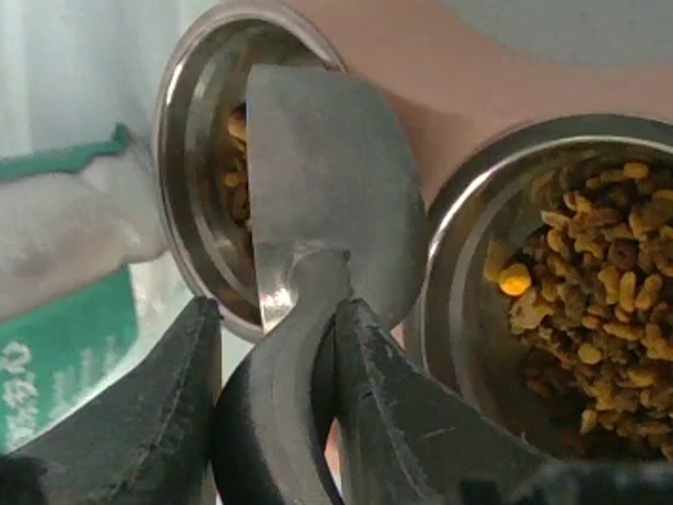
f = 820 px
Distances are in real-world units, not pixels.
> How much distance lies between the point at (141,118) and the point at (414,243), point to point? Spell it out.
thirty-two centimetres
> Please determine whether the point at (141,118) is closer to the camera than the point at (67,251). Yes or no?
no
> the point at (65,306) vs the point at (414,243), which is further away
the point at (65,306)
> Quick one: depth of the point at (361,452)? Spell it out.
ten centimetres
